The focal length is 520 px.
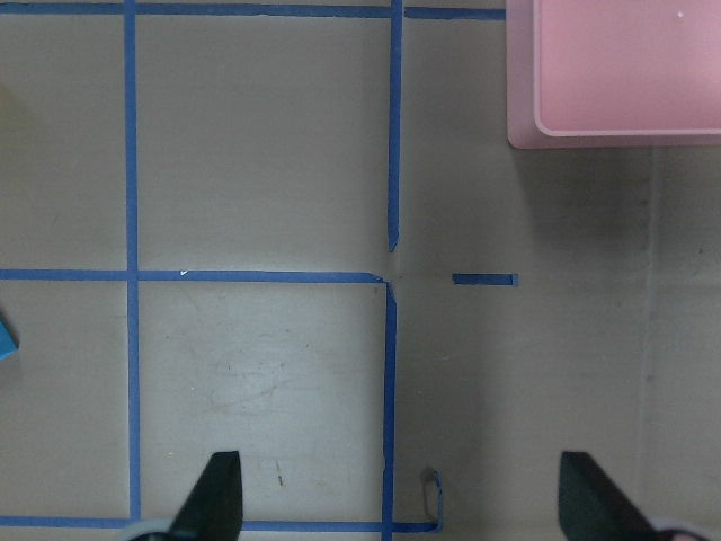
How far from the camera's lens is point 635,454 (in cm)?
49.4

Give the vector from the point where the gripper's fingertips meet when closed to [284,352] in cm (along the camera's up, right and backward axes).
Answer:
(-1.7, -8.6, -32.7)

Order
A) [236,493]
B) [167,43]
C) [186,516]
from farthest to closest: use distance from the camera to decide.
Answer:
[167,43]
[236,493]
[186,516]

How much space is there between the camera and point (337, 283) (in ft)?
1.587

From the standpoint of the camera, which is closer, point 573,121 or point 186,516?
point 186,516

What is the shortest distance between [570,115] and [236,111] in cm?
30.3

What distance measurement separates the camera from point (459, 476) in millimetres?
495

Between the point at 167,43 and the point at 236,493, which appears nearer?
the point at 236,493

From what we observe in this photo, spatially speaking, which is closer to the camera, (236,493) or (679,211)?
(236,493)

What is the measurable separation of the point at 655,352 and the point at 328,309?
308mm

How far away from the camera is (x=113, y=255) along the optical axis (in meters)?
0.482

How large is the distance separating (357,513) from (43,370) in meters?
0.325

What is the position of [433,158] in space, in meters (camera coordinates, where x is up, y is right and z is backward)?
(0.104, 0.064, -0.477)

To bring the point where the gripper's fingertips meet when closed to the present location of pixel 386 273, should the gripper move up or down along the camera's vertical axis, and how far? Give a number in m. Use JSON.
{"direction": "up", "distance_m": 0.057}

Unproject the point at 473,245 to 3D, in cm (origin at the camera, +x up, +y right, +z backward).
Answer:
(2.5, 10.2, -48.2)

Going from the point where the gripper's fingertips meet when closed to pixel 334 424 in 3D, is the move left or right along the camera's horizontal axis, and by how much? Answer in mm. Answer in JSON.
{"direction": "left", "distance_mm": 40}

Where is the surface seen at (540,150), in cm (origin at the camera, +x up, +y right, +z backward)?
(11.2, 16.1, -47.7)

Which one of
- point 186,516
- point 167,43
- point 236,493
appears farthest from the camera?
point 167,43

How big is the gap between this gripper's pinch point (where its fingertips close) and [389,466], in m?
0.357

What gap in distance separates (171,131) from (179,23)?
0.096 m

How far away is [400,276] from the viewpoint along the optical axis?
0.484m

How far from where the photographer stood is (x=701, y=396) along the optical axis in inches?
19.33

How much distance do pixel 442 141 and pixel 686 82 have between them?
22.7 cm

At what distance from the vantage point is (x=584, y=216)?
481 mm

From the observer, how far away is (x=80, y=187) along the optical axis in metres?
0.478

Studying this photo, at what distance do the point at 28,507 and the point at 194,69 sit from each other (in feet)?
1.449

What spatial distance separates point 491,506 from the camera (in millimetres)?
497
